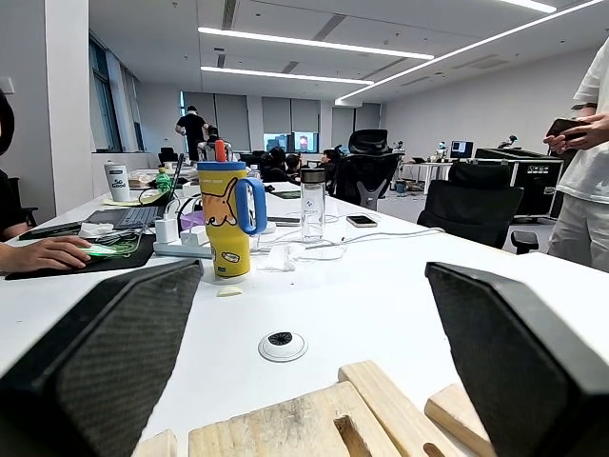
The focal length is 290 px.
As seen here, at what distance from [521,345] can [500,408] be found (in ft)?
0.057

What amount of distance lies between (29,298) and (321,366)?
19.42 inches

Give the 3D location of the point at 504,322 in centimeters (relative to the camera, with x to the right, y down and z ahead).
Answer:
(4.0, 1.5, 6.0)

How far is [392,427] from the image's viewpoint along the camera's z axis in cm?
21.9

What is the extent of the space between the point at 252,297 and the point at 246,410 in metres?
0.222

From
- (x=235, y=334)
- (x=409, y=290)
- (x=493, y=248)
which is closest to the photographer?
(x=235, y=334)

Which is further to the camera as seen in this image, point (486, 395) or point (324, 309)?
point (324, 309)

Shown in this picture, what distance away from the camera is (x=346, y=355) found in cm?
33.3

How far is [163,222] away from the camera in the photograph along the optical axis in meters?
0.650

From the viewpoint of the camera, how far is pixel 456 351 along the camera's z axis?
0.259 ft

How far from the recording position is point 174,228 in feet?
2.209

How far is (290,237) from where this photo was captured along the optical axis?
80.4 centimetres

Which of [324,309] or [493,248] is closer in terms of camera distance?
[324,309]

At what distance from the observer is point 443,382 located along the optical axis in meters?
0.296

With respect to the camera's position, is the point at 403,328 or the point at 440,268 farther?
the point at 403,328

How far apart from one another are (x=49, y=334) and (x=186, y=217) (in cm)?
71.6

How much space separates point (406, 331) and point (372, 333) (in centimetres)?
4.5

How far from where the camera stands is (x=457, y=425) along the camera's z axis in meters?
0.237

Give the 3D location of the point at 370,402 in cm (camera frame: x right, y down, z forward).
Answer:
(5.0, 12.7, 24.0)

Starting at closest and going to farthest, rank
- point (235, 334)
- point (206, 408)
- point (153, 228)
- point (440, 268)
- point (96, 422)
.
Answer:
point (96, 422), point (440, 268), point (206, 408), point (235, 334), point (153, 228)

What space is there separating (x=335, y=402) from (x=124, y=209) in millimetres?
1171

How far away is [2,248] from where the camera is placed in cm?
56.3

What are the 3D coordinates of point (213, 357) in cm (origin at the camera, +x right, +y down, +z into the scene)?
(-11.1, 12.5, 33.1)
